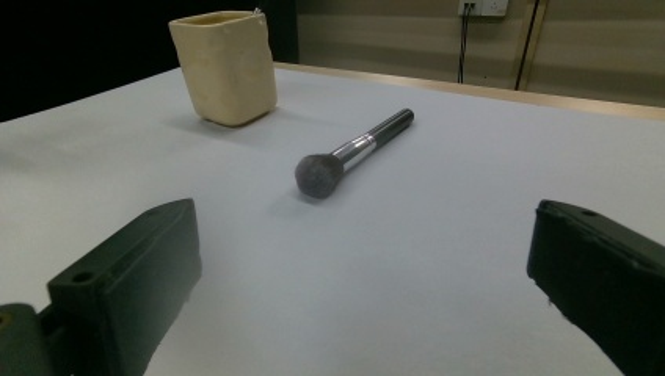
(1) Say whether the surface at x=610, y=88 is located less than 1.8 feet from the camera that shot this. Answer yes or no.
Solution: No
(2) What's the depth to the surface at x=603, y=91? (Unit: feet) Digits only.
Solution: 4.0
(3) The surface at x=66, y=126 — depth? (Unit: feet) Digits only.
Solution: 1.4
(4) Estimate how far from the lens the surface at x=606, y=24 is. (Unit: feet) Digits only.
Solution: 3.7
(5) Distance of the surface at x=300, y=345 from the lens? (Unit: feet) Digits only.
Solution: 0.5
